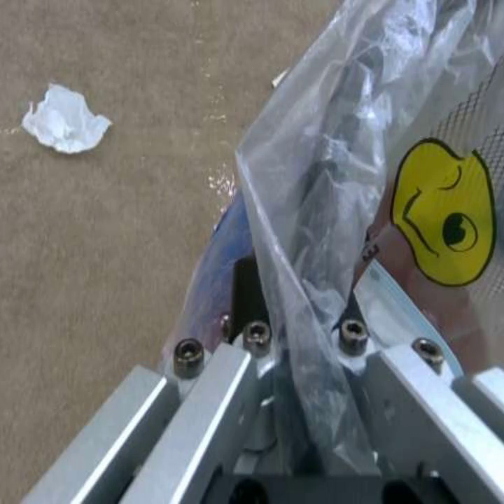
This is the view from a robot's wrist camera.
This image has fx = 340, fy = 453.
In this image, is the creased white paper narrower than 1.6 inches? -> No.
